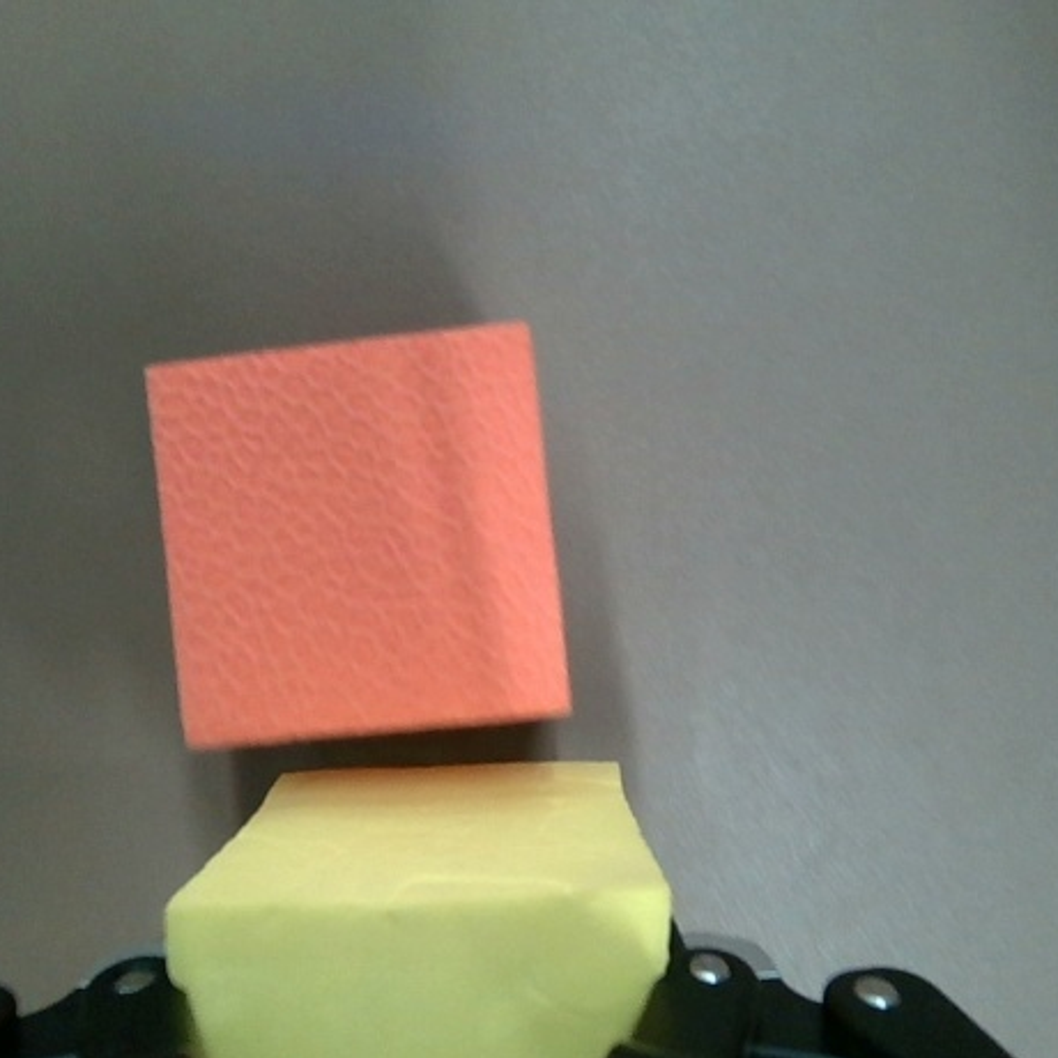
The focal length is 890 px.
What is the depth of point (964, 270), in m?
0.192
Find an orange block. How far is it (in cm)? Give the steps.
Location: (357, 541)
Endpoints: (337, 343), (378, 732)
Size in the image = sqrt((378 - 337)^2 + (732 - 343)^2) = 391 px
Actual size: about 5.8 cm
Distance from the camera = focal length * actual size / size in the image = 890 * 5.8 / 391 = 13.2 cm
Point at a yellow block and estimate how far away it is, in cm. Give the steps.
Location: (431, 932)
Endpoints: (169, 933), (668, 933)
Size in the image = 668 - 169 = 499 px
Actual size: about 6.1 cm
Distance from the camera = focal length * actual size / size in the image = 890 * 6.1 / 499 = 10.9 cm
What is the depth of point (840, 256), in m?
0.193
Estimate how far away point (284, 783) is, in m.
0.172
